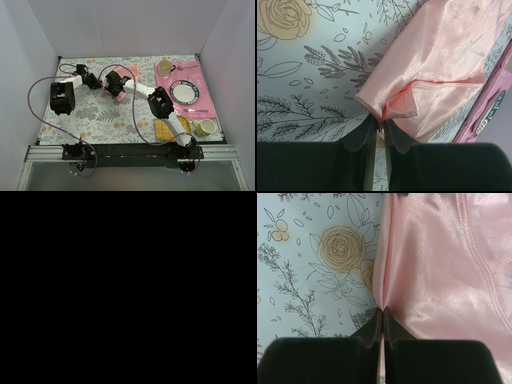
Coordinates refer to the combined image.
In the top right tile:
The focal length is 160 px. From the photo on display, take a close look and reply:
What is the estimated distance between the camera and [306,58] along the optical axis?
0.322 feet

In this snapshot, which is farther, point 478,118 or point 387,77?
point 478,118

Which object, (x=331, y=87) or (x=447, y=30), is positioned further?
(x=447, y=30)

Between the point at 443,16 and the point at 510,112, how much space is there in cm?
74.0

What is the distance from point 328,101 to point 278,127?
0.038m

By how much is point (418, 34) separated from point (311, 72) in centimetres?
9.9

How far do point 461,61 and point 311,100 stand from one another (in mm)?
230

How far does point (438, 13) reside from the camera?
0.148 meters

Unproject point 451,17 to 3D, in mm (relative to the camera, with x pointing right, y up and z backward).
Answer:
(77, 87, -170)

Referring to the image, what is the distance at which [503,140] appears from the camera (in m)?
0.698

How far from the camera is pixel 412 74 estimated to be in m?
0.160

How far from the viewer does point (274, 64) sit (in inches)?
3.47

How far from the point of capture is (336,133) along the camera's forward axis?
0.145 meters

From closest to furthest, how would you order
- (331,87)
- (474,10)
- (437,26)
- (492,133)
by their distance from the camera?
(331,87)
(437,26)
(474,10)
(492,133)

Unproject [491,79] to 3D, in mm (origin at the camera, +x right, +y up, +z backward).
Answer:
(291, 45, -408)

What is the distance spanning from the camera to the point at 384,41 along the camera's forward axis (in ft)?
0.432

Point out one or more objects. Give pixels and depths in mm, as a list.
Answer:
- napkin [444,47]: 189 mm

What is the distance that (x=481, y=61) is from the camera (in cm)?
29.7
